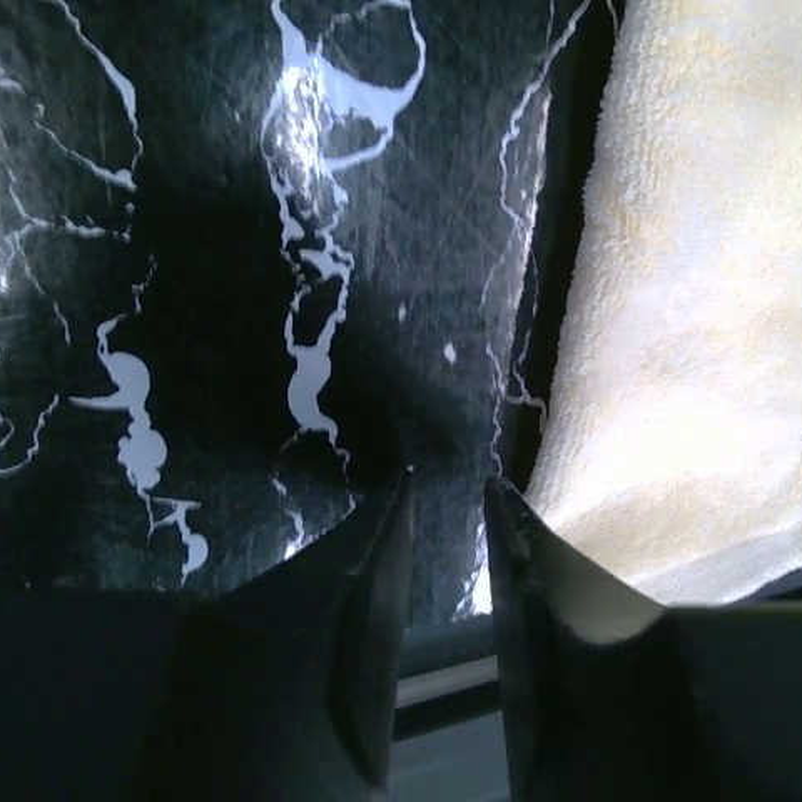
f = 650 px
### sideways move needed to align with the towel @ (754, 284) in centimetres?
right by 7.3 cm

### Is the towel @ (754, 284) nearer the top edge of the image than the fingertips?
yes

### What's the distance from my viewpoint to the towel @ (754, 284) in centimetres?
15.5 cm

